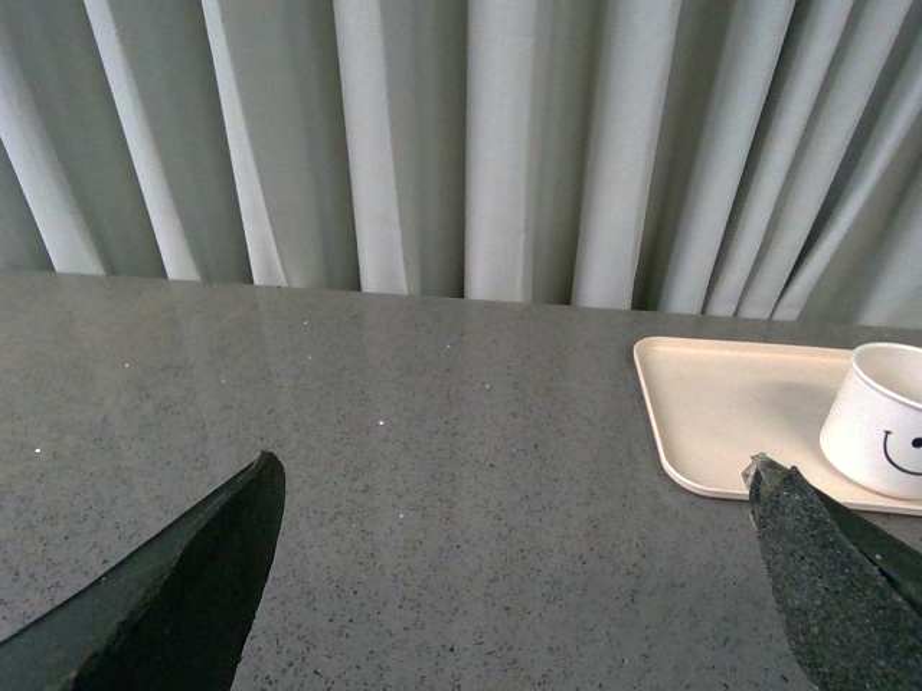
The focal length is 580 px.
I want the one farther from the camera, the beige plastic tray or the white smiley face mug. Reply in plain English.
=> It would be the beige plastic tray.
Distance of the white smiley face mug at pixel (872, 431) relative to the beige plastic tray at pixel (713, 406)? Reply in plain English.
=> About 0.139 m, straight-line.
